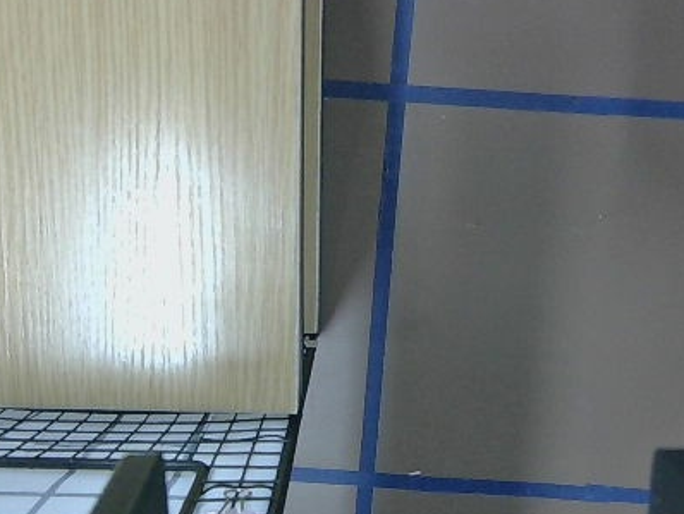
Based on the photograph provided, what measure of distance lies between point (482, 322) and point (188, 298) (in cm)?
17.6

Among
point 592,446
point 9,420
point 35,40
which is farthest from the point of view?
point 592,446

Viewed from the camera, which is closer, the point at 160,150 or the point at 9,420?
the point at 160,150

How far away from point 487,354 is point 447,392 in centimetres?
3.3

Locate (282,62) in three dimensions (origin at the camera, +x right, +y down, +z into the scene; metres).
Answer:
(-0.031, -0.103, 0.423)

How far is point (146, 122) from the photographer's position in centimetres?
41.0

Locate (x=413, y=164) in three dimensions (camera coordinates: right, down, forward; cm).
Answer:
(4.2, -5.5, 46.9)

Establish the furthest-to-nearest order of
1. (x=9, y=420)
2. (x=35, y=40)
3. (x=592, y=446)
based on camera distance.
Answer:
(x=592, y=446), (x=9, y=420), (x=35, y=40)

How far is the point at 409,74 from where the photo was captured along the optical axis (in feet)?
1.525

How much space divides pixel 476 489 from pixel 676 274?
17.8cm

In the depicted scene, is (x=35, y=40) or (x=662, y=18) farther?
(x=662, y=18)

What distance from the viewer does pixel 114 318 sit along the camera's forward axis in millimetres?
421

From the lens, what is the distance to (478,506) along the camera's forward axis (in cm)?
49.0

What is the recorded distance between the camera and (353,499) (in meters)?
0.490

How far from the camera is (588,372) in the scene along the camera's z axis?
0.481m

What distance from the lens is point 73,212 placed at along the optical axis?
41.2 cm

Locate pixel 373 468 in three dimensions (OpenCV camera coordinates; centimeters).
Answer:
(2.0, 13.1, 48.8)

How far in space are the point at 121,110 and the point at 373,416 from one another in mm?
230

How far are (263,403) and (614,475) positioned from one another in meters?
0.222

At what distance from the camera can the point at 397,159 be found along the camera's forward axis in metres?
0.469

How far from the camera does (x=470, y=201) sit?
1.548 ft

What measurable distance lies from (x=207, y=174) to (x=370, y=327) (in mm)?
136
